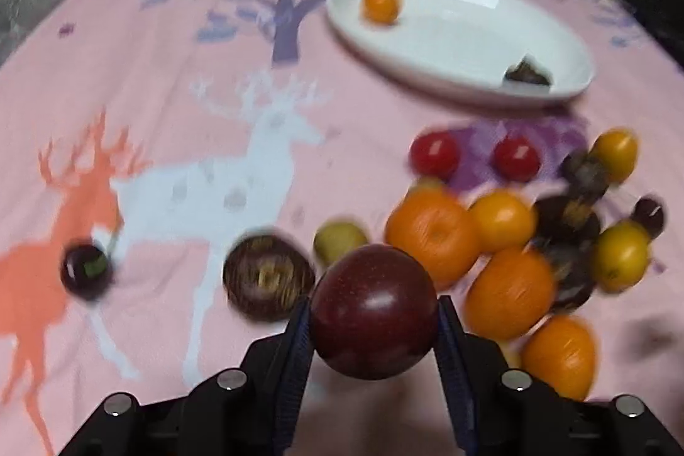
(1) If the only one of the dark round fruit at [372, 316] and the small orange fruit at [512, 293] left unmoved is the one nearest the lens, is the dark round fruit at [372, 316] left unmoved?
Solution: Yes
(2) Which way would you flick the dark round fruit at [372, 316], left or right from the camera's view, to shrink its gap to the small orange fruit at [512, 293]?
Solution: Right
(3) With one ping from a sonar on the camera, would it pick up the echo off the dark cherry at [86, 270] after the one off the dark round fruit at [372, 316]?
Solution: Yes
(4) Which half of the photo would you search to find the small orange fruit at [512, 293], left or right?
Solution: Right
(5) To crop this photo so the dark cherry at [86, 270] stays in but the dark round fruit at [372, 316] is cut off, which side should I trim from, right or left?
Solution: Right
